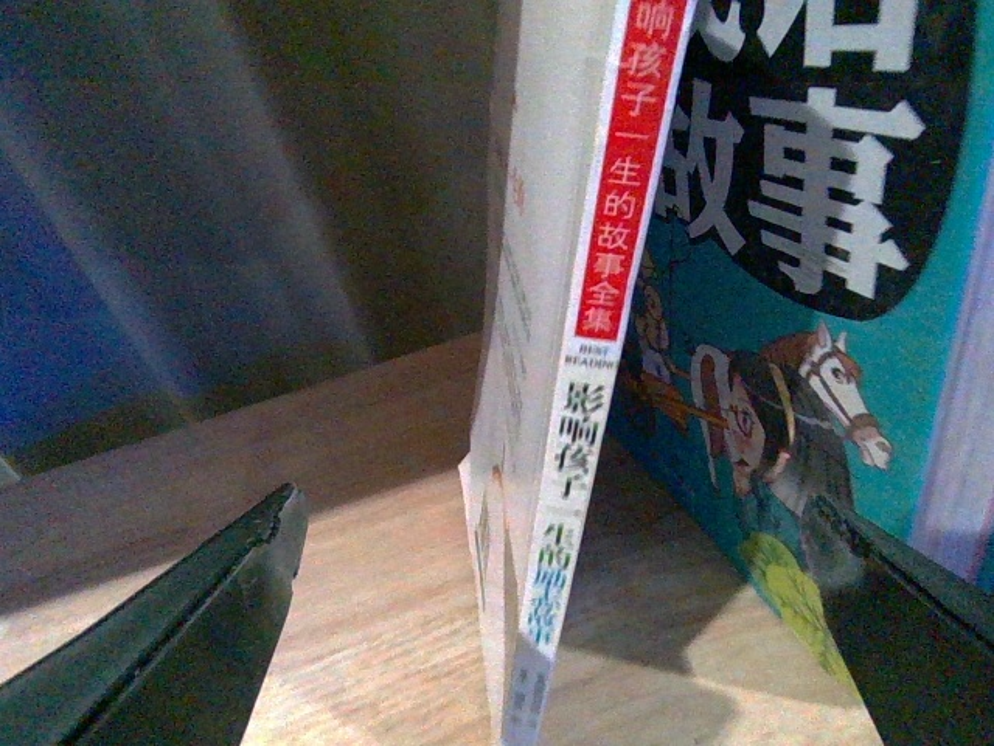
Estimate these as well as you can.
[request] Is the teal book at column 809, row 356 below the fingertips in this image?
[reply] No.
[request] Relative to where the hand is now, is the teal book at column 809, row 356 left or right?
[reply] That's right.
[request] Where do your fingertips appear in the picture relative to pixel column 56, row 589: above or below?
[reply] The fingertips appear above pixel column 56, row 589 in the picture.
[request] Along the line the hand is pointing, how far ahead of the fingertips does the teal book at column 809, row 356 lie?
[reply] About 4.3 cm along the axis.
